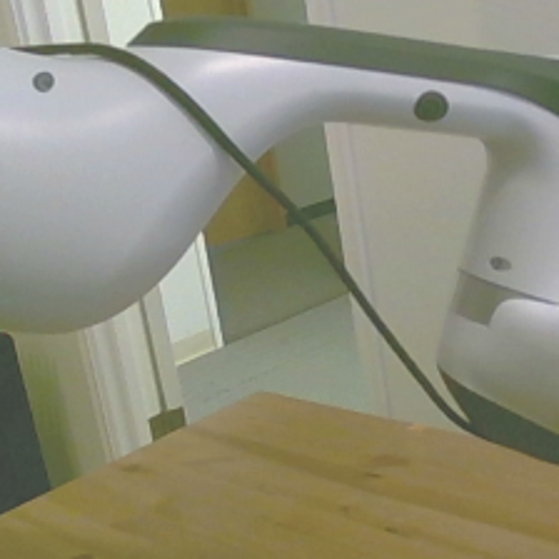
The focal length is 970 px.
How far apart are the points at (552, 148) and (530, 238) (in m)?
0.040
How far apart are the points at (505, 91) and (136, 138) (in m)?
0.153
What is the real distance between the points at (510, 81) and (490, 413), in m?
0.146
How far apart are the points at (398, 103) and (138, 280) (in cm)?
12.6
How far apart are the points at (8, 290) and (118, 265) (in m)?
0.040
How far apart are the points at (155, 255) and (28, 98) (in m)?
0.072
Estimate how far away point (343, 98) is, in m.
0.391
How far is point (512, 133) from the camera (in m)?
0.419
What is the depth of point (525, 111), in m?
0.412
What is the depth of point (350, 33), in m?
0.394
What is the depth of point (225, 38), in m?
0.375
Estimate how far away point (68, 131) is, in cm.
34.9
